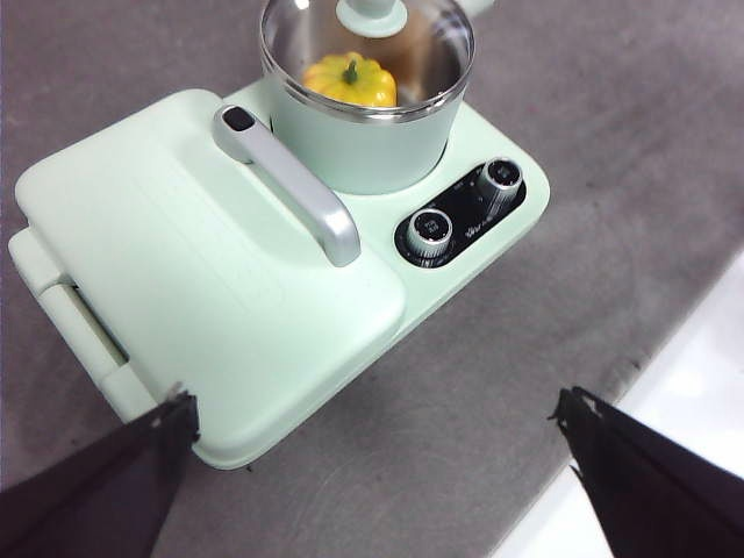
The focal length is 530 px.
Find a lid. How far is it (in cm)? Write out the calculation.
Position in the image: (424, 47)
Edges: (263, 59), (471, 59)
Size in the image = 471 - 263 = 208 px
Real size: about 14.7 cm
Depth = focal length * real size / size in the image = 530 * 14.7 / 208 = 37.5 cm
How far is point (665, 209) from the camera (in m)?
0.53
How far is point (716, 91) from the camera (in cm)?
62.1
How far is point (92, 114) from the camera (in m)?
0.51
